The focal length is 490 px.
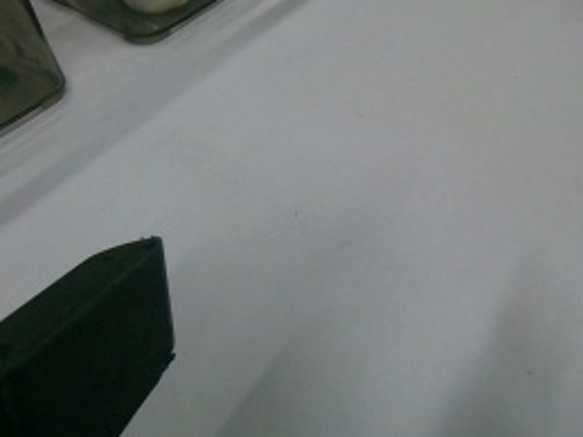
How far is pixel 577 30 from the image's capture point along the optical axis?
0.219 m

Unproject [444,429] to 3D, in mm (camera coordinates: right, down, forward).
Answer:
(38, 52, 116)

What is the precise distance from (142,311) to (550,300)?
0.114 m

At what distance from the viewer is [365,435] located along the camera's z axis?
11.6 cm

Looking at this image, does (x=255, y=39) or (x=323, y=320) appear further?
(x=255, y=39)

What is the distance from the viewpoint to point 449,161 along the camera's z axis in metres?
0.169

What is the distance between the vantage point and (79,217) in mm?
158

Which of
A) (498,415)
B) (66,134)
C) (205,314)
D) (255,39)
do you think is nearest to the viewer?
(498,415)

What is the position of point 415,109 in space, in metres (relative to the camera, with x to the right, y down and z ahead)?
(0.048, -0.043, 0.186)

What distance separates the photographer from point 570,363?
124mm

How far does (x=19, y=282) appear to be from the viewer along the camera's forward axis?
14.5cm

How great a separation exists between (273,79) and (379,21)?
0.065 m

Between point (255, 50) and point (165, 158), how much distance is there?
67mm

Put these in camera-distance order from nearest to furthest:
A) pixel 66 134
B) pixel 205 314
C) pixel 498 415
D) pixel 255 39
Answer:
pixel 498 415 < pixel 205 314 < pixel 66 134 < pixel 255 39

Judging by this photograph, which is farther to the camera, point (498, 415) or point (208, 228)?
point (208, 228)

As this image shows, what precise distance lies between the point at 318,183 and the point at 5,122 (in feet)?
0.347

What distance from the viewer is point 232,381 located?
0.126 metres

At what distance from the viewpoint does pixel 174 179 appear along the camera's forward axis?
0.166 m

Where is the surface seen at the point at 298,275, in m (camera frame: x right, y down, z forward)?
(0.002, 0.017, 0.143)

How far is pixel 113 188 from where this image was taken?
0.539ft

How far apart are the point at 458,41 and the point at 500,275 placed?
12.2 cm

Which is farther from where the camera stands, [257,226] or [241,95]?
[241,95]

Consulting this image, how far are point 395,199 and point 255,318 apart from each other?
0.060 m
